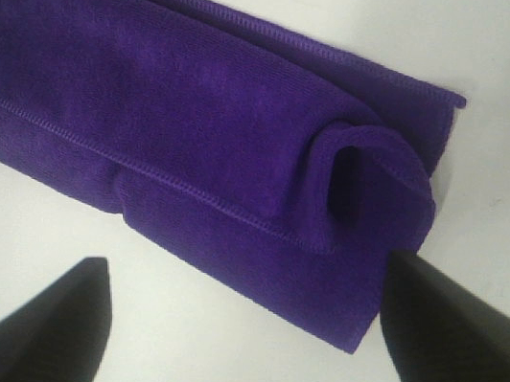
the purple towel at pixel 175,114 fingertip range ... 150 mm
